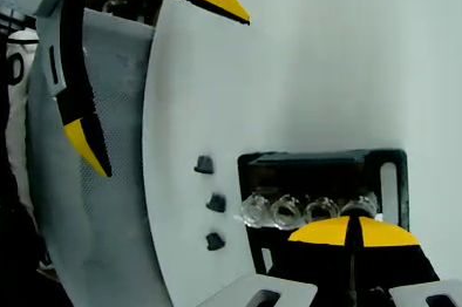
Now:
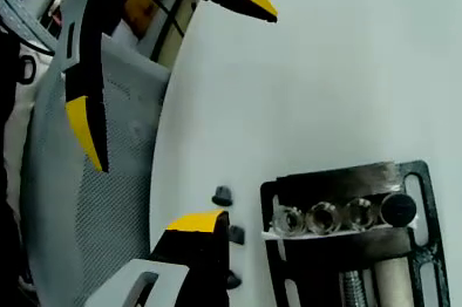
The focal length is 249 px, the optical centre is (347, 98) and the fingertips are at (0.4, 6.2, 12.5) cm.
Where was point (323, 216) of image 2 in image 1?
[285, 211]
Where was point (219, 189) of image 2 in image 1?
[201, 159]
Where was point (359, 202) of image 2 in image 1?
[323, 201]
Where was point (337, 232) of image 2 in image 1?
[297, 225]
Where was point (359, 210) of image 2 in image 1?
[321, 209]
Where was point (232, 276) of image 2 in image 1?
[216, 238]
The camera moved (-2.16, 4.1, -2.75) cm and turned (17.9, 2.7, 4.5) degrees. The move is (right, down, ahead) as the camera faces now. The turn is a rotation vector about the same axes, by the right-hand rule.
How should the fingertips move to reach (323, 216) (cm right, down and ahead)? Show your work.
Match in image 1: (285, 211)
Lens distortion: large, but it has little effect on this depth
Without the rotation = (285, 211) rotated by (-17.9, -2.7, -4.5) degrees = (271, 334)
Disparity in y = 334 - 216 = 118 px
Pixels from centre = 334 - 98 = 236 px
Depth = (focal length · move down - pixels from centre · move ahead) / disparity = (249 · 4.1 - 236 · (-2.75)) / 118 = (1020.9 - (-649)) / 118 = 1669.9 / 118 = 14.2 cm
Right of the camera ≈ -1.5 cm
Down from the camera ≈ 7.3 cm
From the fingertips = (right, down, depth) - fingertips = (-1.5, 7.3, 14.2) - (0.4, 6.2, 12.5) = (-1.9, 1.1, 1.7) cm
If I closed now, would that point be between the fingertips? no
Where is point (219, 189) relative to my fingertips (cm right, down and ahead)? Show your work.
Match in image 1: (201, 159)
Lens distortion: large, but it has little effect on this depth
Without the rotation = (201, 159) rotated by (-17.9, -2.7, -4.5) degrees = (170, 270)
Disparity in y = 270 - 189 = 81 px
Pixels from centre = 270 - 98 = 172 px
Depth = (focal length · move down - pixels from centre · move ahead) / disparity = (249 · 4.1 - 172 · (-2.75)) / 81 = (1020.9 - (-473)) / 81 = 1493.9 / 81 = 18.4 cm
Right of the camera ≈ -11.0 cm
Down from the camera ≈ 7.8 cm
From the fingertips = (right, down, depth) - fingertips = (-11.0, 7.8, 18.4) - (0.4, 6.2, 12.5) = (-11.4, 1.6, 5.9) cm
If I closed now, would that point be between the fingertips? no
